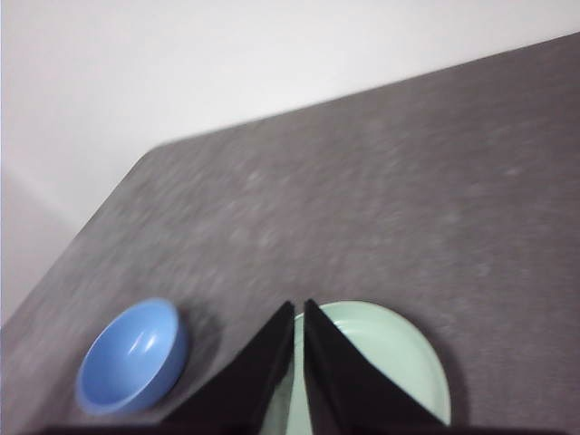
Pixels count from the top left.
Operator: Need the vertical delta between the gripper's pointing axis and the plate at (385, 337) in end-effector coordinates. In mm, please.
Robot: down: 170
Operator: Estimate how much forward motion is left before the fingertips come level with the plate. In mm, please. Number only.
Robot: 208
